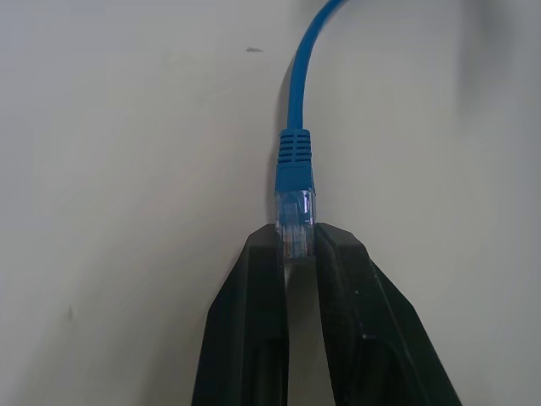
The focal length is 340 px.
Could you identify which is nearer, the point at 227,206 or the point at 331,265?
the point at 331,265

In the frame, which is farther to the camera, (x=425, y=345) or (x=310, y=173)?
(x=310, y=173)

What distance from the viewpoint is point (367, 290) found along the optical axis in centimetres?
6.7

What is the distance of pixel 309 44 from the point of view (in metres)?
0.125

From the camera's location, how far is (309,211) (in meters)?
0.094

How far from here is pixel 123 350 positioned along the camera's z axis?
86 mm

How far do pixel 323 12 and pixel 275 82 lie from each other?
38mm

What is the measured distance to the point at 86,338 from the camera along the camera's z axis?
0.087 metres

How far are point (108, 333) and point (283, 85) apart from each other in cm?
9.7

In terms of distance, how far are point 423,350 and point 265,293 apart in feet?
0.100

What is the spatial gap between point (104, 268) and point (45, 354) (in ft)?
0.082

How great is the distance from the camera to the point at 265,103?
0.120 meters

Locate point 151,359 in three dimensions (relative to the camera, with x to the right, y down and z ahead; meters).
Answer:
(-0.031, 0.040, 0.085)

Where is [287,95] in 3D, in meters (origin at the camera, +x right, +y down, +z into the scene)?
(0.006, -0.039, 0.121)

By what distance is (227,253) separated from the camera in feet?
0.324

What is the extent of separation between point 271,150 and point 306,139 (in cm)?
1.5

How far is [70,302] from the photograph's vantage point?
0.297 feet

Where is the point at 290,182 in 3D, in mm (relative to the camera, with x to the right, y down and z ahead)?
(6, -6, 96)

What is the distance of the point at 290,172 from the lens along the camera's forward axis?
0.097 metres
